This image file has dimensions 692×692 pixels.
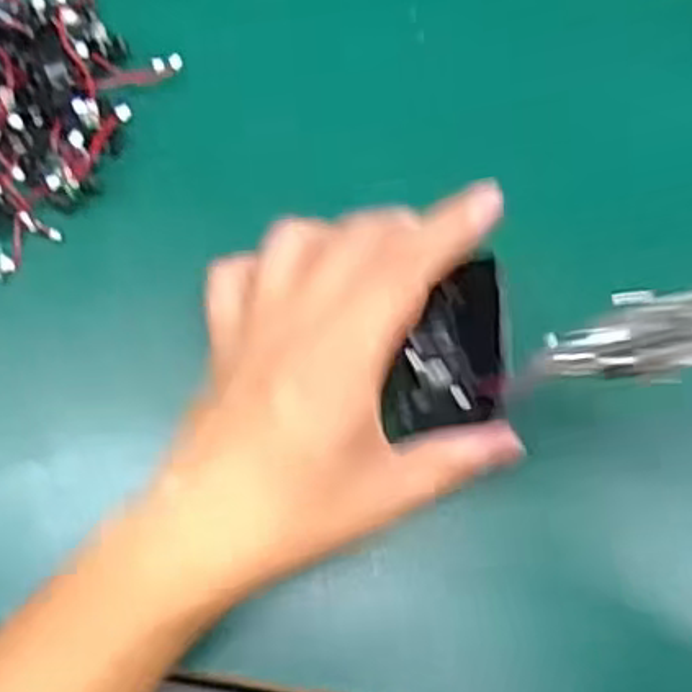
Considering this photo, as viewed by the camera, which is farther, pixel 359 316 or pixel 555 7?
pixel 555 7

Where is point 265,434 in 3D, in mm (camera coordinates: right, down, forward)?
(-29, 32, 348)

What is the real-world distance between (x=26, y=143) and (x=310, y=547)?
0.226m

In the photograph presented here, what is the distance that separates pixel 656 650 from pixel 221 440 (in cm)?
31.1

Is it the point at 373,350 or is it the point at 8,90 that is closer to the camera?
the point at 373,350

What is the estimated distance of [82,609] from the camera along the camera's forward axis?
34.0cm

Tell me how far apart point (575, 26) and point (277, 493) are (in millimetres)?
299

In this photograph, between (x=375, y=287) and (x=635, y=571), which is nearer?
(x=375, y=287)

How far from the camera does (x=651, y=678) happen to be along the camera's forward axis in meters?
0.542

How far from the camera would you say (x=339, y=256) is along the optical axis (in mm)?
367

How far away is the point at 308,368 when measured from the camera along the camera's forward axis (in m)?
0.347

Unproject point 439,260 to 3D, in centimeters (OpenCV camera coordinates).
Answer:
(3.1, -2.9, 35.4)

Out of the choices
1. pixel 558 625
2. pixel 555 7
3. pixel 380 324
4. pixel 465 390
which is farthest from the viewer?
pixel 558 625

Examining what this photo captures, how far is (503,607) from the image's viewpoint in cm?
57.5

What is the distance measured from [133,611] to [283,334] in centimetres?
11.3

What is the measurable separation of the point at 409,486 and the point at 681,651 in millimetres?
246

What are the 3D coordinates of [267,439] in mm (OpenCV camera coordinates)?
(-28, 34, 348)

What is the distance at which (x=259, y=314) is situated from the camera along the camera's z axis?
0.373 m

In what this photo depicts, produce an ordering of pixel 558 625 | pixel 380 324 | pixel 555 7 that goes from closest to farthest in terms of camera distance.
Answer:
pixel 380 324, pixel 555 7, pixel 558 625

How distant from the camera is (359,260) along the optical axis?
363mm

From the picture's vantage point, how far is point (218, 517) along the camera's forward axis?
0.348m

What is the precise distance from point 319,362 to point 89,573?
113 mm

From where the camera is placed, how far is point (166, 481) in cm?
35.4
